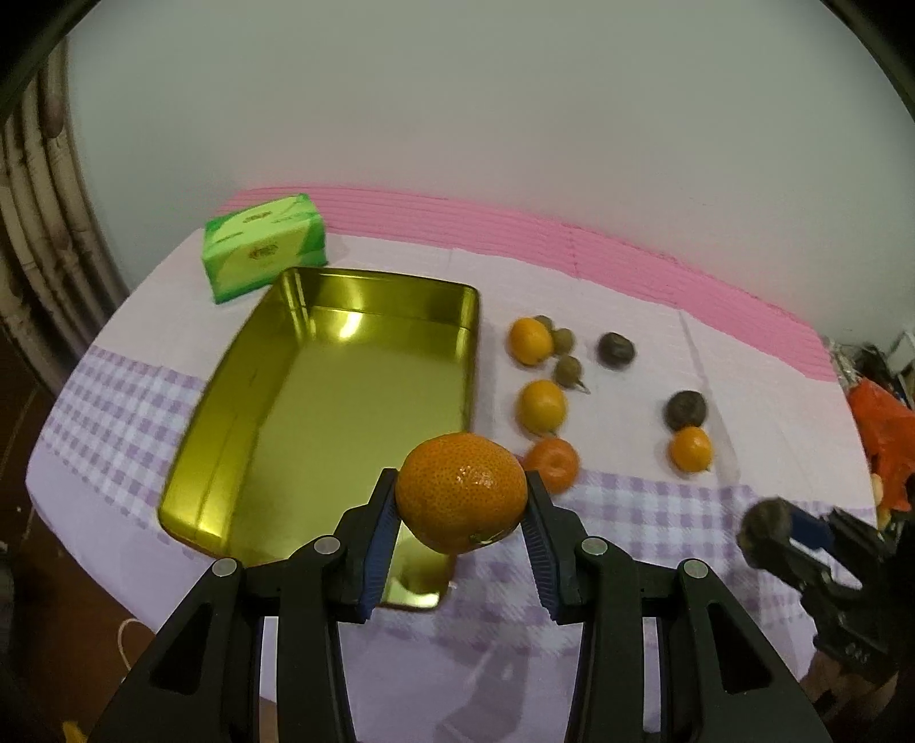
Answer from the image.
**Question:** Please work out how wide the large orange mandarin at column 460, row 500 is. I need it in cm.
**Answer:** 3.9 cm

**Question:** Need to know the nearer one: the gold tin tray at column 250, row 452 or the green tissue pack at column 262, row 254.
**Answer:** the gold tin tray

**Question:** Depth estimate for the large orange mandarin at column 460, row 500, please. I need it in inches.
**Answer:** 3.6 in

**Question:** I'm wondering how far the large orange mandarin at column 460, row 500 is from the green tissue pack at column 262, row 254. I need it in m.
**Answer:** 0.316 m

